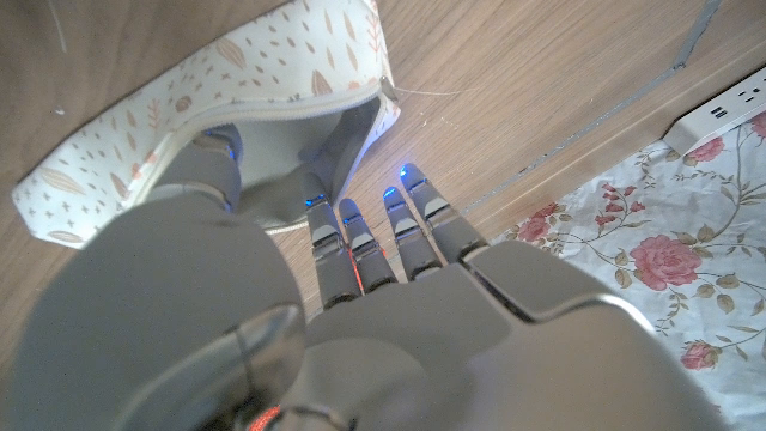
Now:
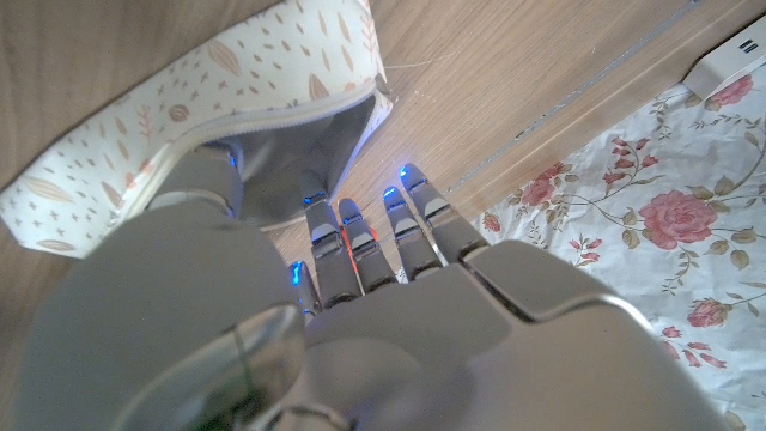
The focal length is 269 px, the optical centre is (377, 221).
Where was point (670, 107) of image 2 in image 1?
[653, 160]
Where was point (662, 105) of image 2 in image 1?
[646, 158]
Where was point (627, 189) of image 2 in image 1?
[618, 231]
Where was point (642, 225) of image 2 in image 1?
[633, 266]
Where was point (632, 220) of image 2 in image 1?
[623, 261]
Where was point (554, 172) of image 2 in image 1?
[549, 212]
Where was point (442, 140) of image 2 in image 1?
[456, 167]
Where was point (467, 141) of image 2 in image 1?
[477, 171]
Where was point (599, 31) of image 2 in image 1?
[596, 85]
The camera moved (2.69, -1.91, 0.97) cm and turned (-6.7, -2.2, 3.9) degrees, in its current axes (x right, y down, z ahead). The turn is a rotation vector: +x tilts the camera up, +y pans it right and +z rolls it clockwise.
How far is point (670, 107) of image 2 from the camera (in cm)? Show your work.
Same point in image 1: (653, 160)
Lens distortion: small, but non-square pixels can throw off triangulation
Estimated depth: about 45.3 cm
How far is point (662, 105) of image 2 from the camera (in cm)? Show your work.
Same point in image 1: (646, 158)
Lens distortion: small, but non-square pixels can throw off triangulation
Estimated depth: about 46.0 cm
